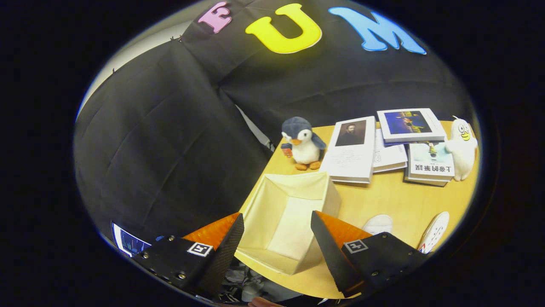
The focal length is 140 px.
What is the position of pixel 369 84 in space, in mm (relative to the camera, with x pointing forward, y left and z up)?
(405, -385, 358)

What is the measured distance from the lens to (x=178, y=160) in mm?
692

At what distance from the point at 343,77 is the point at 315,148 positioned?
386mm

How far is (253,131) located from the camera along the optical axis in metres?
1.17

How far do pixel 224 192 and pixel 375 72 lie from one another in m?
1.18

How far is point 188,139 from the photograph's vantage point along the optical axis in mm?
732

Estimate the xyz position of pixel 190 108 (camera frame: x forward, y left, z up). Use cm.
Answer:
(71.5, 55.2, 37.0)

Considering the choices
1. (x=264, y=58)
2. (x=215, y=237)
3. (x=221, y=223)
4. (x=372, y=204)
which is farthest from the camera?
(x=264, y=58)

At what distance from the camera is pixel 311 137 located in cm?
45.5

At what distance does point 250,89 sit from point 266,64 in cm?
23.4

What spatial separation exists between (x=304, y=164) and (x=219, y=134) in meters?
0.65

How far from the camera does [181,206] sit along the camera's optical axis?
2.250 feet

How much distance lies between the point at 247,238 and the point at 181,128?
2.550 feet

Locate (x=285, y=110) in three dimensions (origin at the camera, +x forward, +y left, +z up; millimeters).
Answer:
(791, -51, 332)

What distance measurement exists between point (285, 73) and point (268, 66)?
102mm

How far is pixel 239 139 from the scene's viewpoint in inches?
39.94

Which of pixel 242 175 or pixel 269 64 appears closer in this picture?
pixel 269 64

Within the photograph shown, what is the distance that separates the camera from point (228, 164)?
958 millimetres

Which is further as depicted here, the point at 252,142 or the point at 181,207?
the point at 252,142

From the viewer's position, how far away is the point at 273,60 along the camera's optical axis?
0.52m

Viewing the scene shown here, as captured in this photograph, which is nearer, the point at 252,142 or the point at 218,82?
the point at 218,82

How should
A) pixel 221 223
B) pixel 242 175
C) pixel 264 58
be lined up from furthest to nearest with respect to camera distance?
pixel 242 175, pixel 264 58, pixel 221 223

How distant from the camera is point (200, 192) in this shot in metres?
0.80
